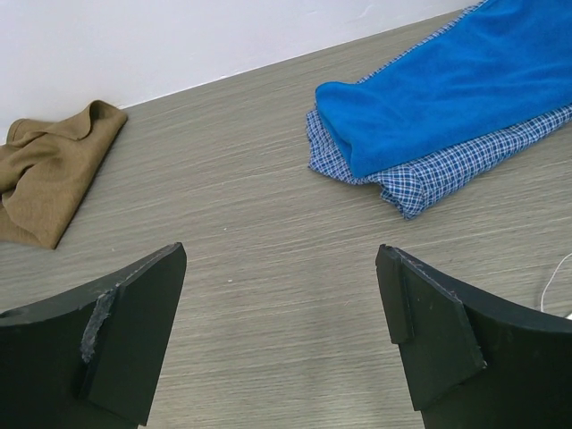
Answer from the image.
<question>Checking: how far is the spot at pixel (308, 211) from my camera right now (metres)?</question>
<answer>The depth is 0.384 m.</answer>
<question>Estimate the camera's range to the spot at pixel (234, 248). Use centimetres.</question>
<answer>Around 38.8 cm.</answer>
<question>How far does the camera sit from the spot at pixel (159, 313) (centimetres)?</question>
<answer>About 12.2 cm from the camera.</answer>
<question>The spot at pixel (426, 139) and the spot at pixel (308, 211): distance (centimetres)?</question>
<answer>~13.9 cm</answer>
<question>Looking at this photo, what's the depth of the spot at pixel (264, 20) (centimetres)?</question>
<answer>Depth: 46.4 cm.</answer>
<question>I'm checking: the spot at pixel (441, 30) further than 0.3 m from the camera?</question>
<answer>Yes.</answer>
